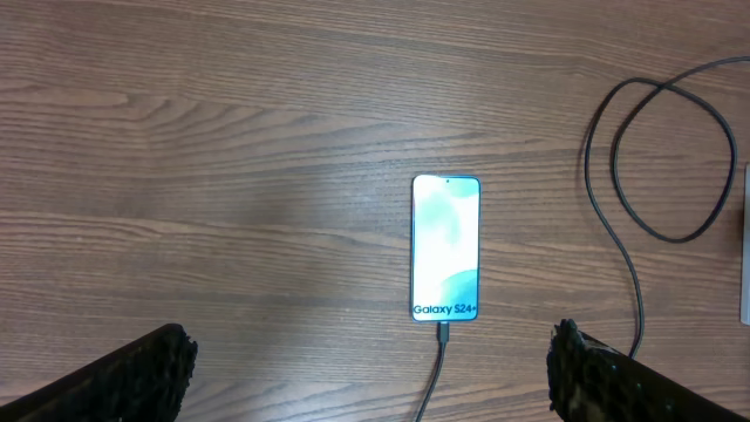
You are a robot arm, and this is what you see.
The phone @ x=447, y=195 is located 33 cm from the end effector's fingertips.
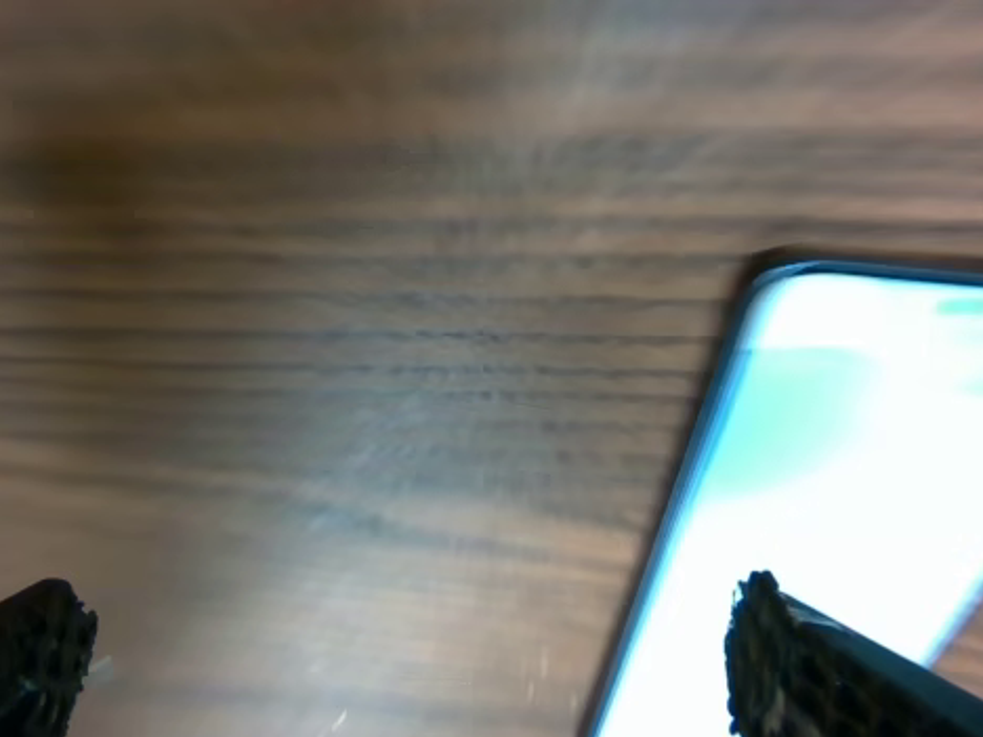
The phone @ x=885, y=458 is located 10 cm from the end effector's fingertips.
